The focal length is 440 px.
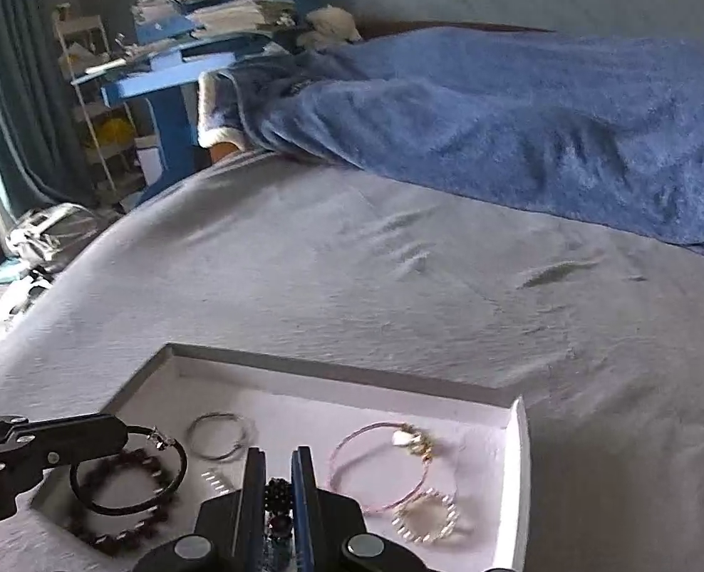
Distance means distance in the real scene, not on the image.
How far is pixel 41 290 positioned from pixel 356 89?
1.151m

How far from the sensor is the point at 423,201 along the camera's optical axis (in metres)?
0.740

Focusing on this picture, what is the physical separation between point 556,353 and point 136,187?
2102 millimetres

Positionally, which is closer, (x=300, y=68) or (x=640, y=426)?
(x=640, y=426)

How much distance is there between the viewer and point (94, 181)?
1.838 m

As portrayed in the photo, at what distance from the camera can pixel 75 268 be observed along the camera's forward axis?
0.546 meters

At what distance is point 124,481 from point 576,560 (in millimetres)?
314

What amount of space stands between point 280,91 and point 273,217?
1.457 feet

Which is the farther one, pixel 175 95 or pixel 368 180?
pixel 175 95

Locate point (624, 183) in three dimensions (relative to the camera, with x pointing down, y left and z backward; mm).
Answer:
(-200, -492, -662)

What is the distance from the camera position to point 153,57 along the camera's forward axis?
4.200 ft

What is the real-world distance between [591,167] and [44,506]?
34.44 inches

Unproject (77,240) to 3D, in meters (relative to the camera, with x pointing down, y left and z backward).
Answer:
(-0.198, 0.965, -1.348)

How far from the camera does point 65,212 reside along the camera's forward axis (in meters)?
1.441

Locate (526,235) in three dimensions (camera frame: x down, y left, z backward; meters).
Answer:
(-0.081, -0.261, -0.618)

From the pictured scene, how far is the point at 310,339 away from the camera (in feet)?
1.336

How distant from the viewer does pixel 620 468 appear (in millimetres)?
260

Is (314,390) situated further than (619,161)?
No

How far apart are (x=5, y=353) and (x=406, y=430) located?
45.0cm

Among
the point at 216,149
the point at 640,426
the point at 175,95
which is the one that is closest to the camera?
the point at 640,426

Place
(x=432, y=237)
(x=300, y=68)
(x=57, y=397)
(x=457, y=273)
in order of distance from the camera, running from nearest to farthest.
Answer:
(x=57, y=397), (x=457, y=273), (x=432, y=237), (x=300, y=68)

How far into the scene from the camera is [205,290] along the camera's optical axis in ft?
1.629

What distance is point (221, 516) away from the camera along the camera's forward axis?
0.084 m
